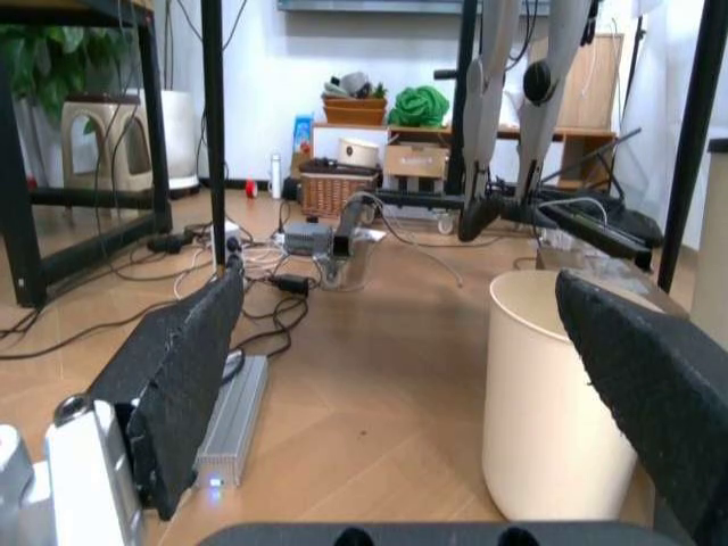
Is the gap between the camera and pixel (636, 506) smaller than 0.3 m? True or false?
Answer:
false
please estimate depth for pixel (408, 406)
Report lengths in m. A rough figure will do.
Answer:
0.8 m
Less than 4 m between the lens and pixel (623, 133)? True or false?
Answer:
true
Answer this for the image: pixel (74, 375) closer to the camera than pixel (619, 43)? True or false?
Answer:
true
Is pixel (257, 176) further away from the camera than pixel (613, 46)? True or false?
Answer:
true
How much is the distance from pixel (613, 46) to pixel (636, 506), in m? A rough figure will do.
Answer:
2.2 m
